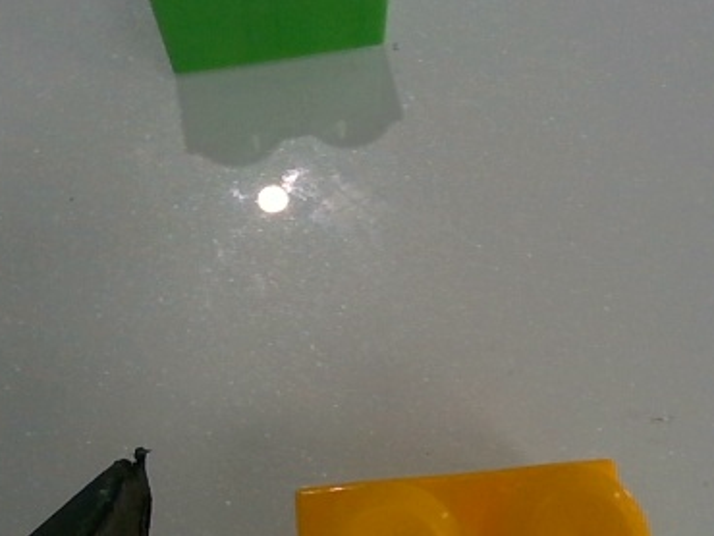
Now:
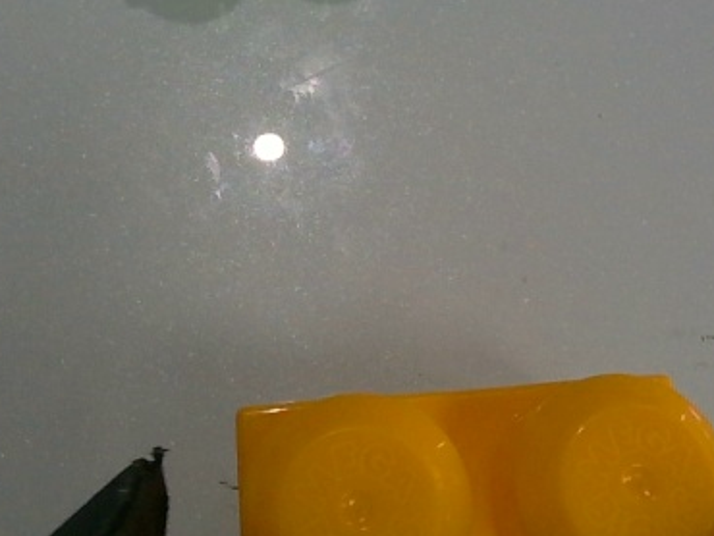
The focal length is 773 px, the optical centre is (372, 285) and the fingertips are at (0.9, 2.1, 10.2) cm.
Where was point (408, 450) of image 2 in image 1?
[422, 521]
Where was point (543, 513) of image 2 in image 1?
out of view
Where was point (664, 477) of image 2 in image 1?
out of view
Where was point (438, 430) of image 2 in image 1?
[442, 505]
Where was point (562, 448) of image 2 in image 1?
[530, 517]
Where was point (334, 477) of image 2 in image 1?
out of view
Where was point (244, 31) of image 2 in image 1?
[278, 172]
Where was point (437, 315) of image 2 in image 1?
[440, 401]
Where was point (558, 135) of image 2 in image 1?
[536, 251]
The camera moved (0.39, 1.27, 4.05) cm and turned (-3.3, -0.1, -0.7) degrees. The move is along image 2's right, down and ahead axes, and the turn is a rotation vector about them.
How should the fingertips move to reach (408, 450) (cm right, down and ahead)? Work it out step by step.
Same point in image 1: (422, 521)
Lens distortion: small
Without the rotation = (422, 521) rotated by (3.3, 0.1, 0.7) degrees = (420, 474)
Disparity in y = 474 - 450 = 24 px
Pixels from centre = 474 - 285 = 189 px
Depth = (focal length * move down - pixels from centre * move ahead) / disparity = (773 * 1.27 - 189 * 4.05) / 24 = (981.71 - 765.45) / 24 = 216.26 / 24 = 9.0 cm
Right of the camera = (x - centre x) * depth / focal length = (408 - 372) * 9.0 / 773 = 0.4 cm
Down from the camera = (y - centre y) * depth / focal length = (450 - 285) * 9.0 / 773 = 1.9 cm
From the fingertips = (right, down, depth) - fingertips = (0.4, 1.9, 9.0) - (0.9, 2.1, 10.2) = (-0.5, -0.2, -1.2) cm
Would the fingertips close on that exact spot? yes
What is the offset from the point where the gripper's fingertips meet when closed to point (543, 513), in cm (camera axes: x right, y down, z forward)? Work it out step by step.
Same point in image 1: out of view, so can't triangulate
Depth by eye: about 8.8 cm
Right of the camera = (x - centre x) * depth / focal length = (543 - 372) * 8.8 / 773 = 1.9 cm
Down from the camera = (y - centre y) * depth / focal length = (513 - 285) * 8.8 / 773 = 2.6 cm
From the fingertips = (right, down, depth) - fingertips = (1.9, 2.6, 8.8) - (0.9, 2.1, 10.2) = (1.0, 0.5, -1.4) cm
Would the fingertips close on that exact spot? yes
